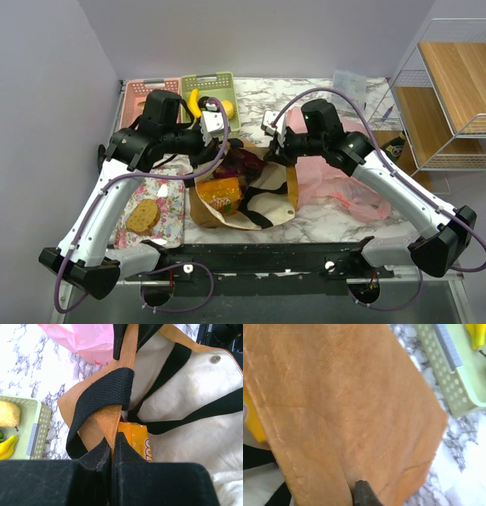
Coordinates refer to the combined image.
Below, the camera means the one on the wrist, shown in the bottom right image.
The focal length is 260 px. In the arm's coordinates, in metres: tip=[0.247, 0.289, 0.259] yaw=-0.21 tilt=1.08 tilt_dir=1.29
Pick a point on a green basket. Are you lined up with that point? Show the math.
Green basket: at (436, 344)
Where the gripper would land if lowered straight down: (333, 497)
Gap right in the image ≈ 0.151 m
Gap up in the image ≈ 0.225 m
Image right, in the arm's axes = (cos(yaw), sin(yaw)) = (cos(-0.21), sin(-0.21)) = (0.978, -0.208)
Image up, in the arm's axes = (-sin(yaw), cos(yaw)) = (0.208, 0.978)
Move = gap right × image right + gap up × image up = 0.151 × (0.978, -0.208) + 0.225 × (0.208, 0.978) = (0.194, 0.189) m
Target = tip + move = (0.247, 0.289) + (0.194, 0.189) = (0.441, 0.478) m
Length of the move = √(0.194² + 0.189²) = 0.271 m
Lined up (within 0.02 m)? 0.271 ≥ 0.02, so no
